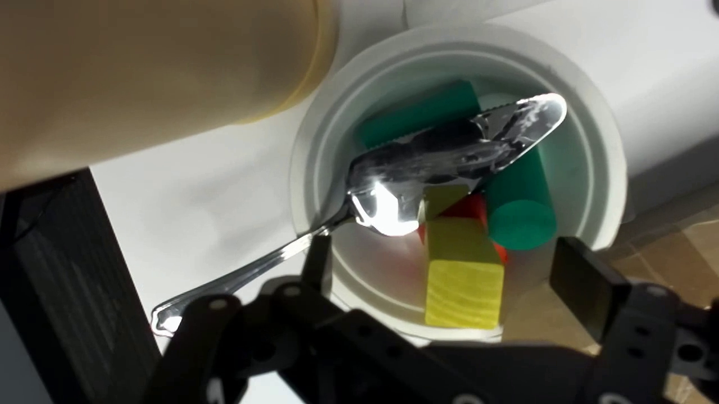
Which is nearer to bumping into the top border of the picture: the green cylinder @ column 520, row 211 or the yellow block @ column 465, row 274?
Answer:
the green cylinder
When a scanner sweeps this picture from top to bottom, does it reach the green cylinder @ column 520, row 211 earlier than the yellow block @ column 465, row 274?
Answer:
yes
